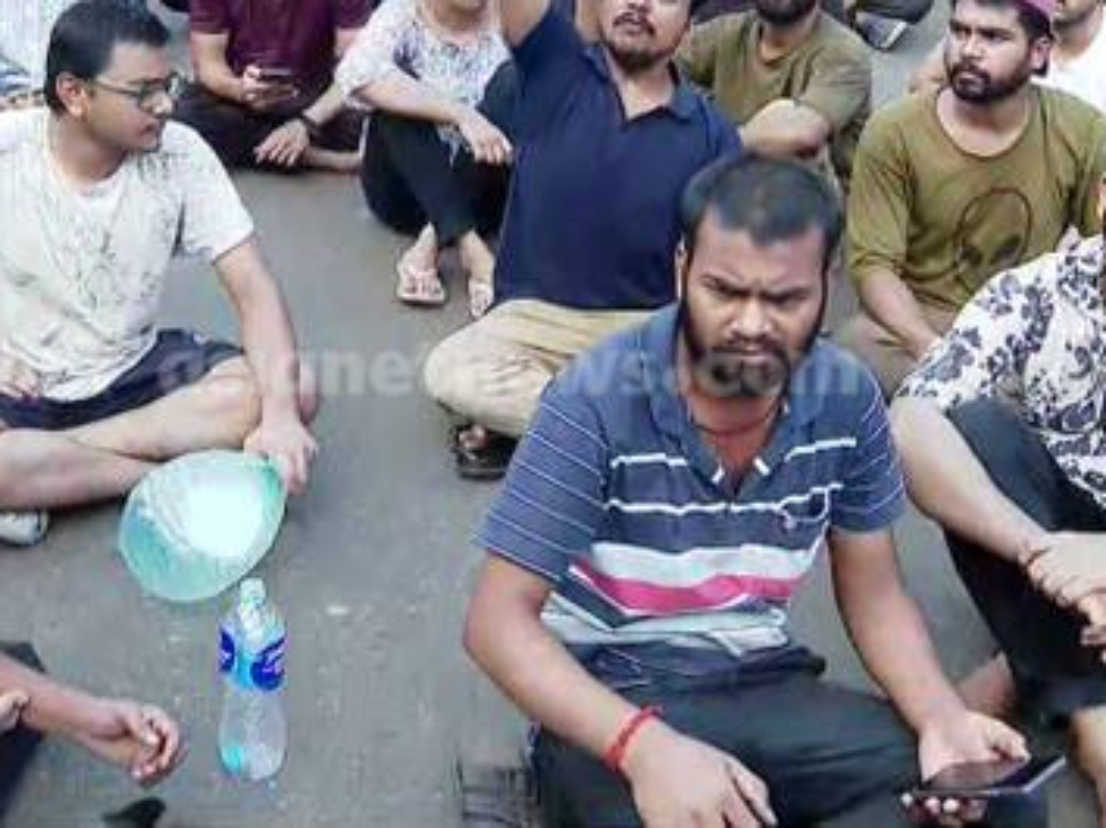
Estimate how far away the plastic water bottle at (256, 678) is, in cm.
320.5
